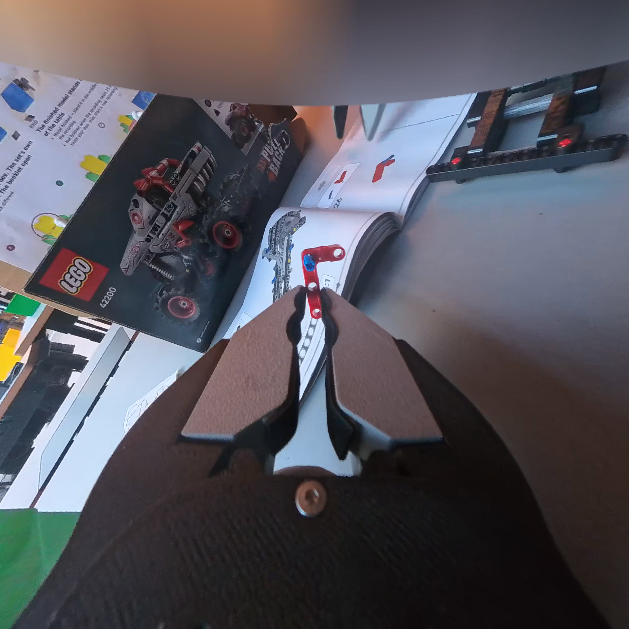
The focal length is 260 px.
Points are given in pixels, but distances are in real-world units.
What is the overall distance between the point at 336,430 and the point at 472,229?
0.14 metres

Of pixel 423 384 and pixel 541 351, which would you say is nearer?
pixel 423 384

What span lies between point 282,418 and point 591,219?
0.532 ft

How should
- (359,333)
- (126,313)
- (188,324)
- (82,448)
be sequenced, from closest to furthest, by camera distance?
(359,333) → (126,313) → (188,324) → (82,448)

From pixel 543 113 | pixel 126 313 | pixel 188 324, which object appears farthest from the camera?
pixel 188 324

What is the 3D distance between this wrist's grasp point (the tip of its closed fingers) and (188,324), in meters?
0.17

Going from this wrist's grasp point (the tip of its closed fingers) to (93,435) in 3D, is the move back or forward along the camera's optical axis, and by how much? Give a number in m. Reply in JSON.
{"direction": "forward", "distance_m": 0.212}

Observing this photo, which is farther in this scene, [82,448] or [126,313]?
[82,448]

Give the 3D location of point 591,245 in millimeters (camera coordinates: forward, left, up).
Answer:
(118, -124, 31)

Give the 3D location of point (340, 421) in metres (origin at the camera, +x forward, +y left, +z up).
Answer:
(0.070, -0.007, -0.028)

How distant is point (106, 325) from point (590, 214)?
7.256ft

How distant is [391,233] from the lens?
19.1 cm

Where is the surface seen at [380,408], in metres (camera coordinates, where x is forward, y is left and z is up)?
(0.071, -0.018, -0.025)

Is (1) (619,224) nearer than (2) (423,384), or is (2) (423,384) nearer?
(2) (423,384)

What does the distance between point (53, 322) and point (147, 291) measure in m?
1.68

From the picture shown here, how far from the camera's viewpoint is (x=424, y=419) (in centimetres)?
6.8

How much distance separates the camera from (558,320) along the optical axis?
114 mm

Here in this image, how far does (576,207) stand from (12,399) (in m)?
1.96

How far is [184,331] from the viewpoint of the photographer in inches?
10.15

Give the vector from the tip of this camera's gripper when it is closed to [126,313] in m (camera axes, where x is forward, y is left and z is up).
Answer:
(0.069, 0.158, -0.014)

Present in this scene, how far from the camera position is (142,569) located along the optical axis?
0.04 m

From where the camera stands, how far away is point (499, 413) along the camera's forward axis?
0.11 metres

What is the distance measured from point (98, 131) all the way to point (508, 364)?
465 mm

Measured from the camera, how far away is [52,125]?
0.30 meters

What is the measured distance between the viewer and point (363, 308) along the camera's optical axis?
0.18 metres

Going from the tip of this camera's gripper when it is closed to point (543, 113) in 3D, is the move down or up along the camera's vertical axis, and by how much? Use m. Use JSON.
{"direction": "up", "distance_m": 0.105}

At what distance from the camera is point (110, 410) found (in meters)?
0.36
